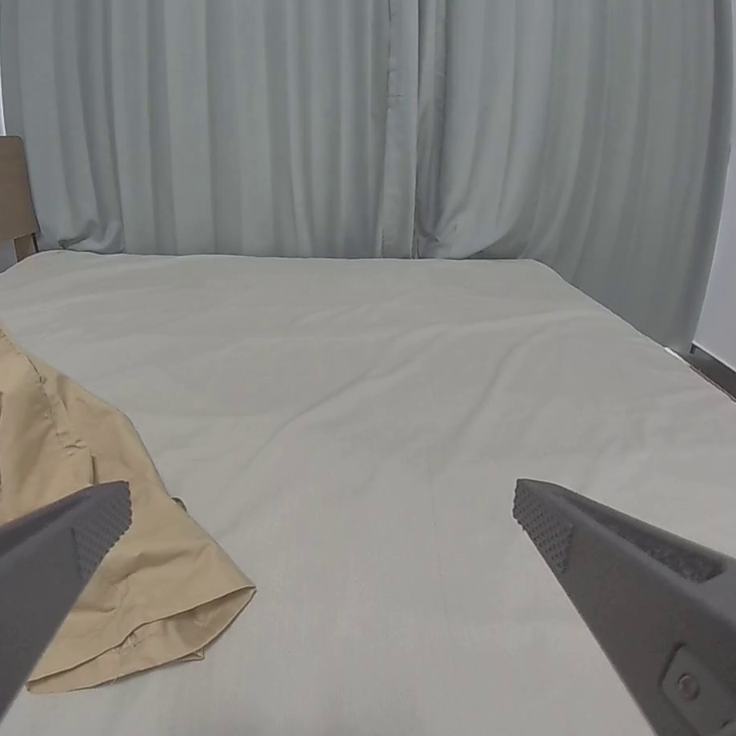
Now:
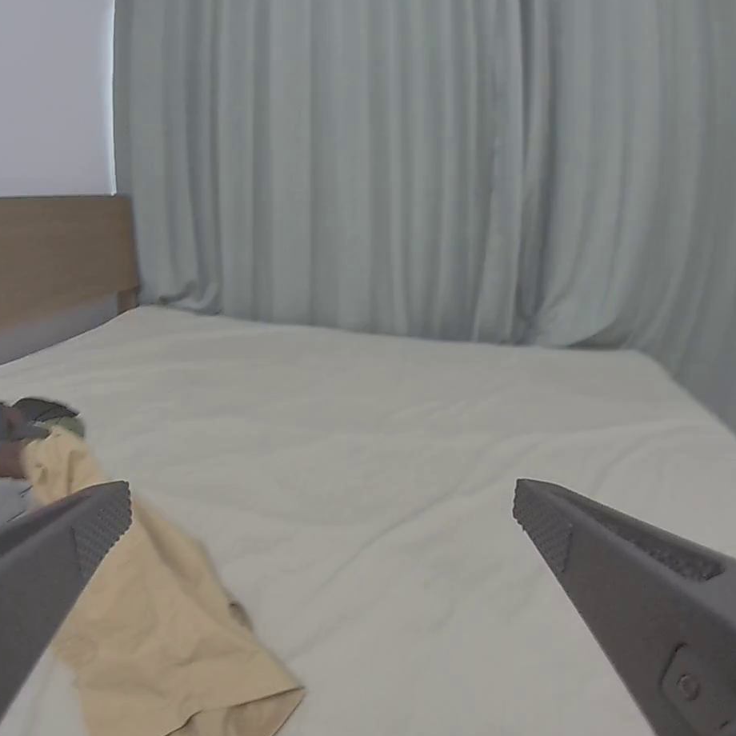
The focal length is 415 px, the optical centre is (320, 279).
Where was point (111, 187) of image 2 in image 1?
[1, 128]
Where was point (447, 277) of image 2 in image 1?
[348, 195]
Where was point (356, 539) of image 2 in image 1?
[272, 424]
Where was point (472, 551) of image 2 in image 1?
[388, 423]
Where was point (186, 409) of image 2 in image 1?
[93, 333]
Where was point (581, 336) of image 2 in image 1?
[480, 246]
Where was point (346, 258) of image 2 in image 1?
[248, 182]
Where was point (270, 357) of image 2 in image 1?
[176, 282]
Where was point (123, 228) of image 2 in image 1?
[17, 170]
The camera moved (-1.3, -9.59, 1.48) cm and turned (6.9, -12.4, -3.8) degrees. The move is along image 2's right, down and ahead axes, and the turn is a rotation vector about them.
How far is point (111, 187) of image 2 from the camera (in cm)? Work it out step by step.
In image 1: (1, 128)
Lens distortion: too large to triangulate
Estimated depth ≈ 162.9 cm
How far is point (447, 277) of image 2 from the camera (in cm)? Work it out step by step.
In image 1: (348, 195)
Lens distortion: small
Corrected for the turn = (348, 195) rotated by (-6.9, 12.4, 3.8) degrees = (444, 249)
Disparity in y = 249 - 277 = -28 px
Pixels from centre = 249 - 279 = -30 px
Depth = (focal length × move down - pixels from centre × move ahead) / disparity = (415 × (-9.59) - (-30) × 1.48) / (-28) = (-3979.85 - (-44.4)) / (-28) = -3935.45 / (-28) = 140.6 cm
